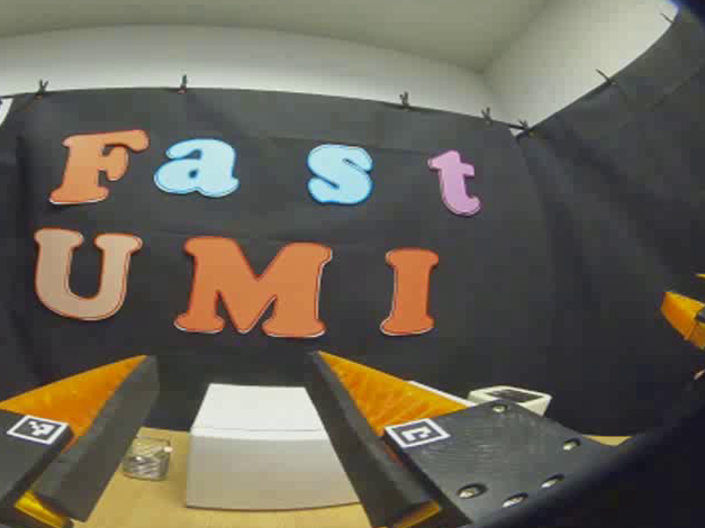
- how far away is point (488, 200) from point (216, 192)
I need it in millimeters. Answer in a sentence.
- A straight line from point (216, 192) to point (488, 200) would be 714 mm long.
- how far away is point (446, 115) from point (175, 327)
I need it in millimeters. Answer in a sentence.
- A straight line from point (175, 327) to point (446, 115) would be 1005 mm long.
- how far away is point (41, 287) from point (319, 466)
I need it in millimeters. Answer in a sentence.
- A straight line from point (319, 466) to point (41, 287) would be 723 mm long.
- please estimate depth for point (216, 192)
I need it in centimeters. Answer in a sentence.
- From where the picture was taken, point (216, 192) is about 73.0 cm away.
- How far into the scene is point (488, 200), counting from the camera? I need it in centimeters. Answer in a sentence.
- Point (488, 200) lies at roughly 93.9 cm from the camera.
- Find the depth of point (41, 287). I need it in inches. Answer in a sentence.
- In this image, the depth of point (41, 287) is roughly 22.6 in.
